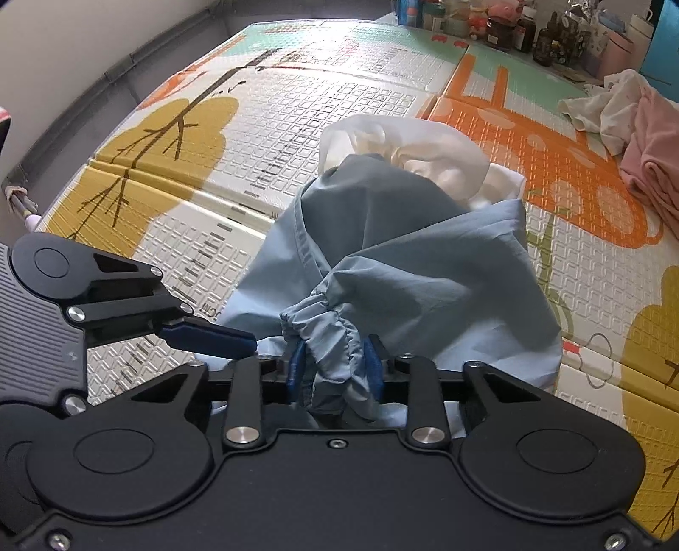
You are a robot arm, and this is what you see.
**Question:** What's the camera's distance to the point at [248, 320]? (Unit: metres) Digits only.
**Answer:** 0.197

**Question:** Which one's further back, the point at [302, 251] or the point at [577, 190]?
**Answer:** point at [577, 190]

**Question:** I'm wondering how far the point at [248, 320] is from the point at [402, 264]. (Unit: metres) Digits only.
**Answer:** 0.104

